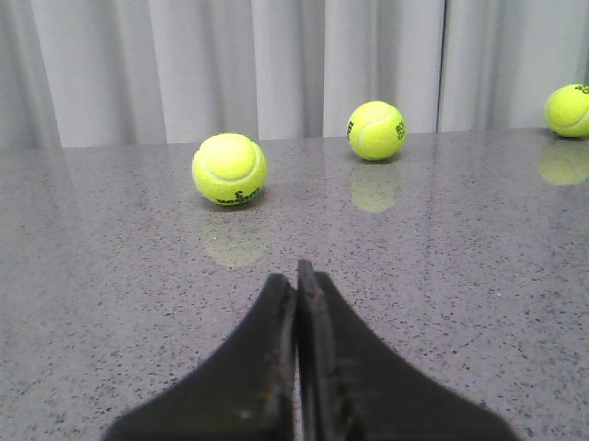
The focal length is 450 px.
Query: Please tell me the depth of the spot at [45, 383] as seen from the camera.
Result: 9 inches
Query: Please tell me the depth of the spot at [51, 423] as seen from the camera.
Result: 8 inches
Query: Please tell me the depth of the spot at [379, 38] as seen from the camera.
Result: 24 inches
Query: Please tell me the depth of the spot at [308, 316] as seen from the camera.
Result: 4 inches
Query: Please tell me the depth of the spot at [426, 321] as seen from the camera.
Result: 10 inches
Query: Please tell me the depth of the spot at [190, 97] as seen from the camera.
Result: 26 inches
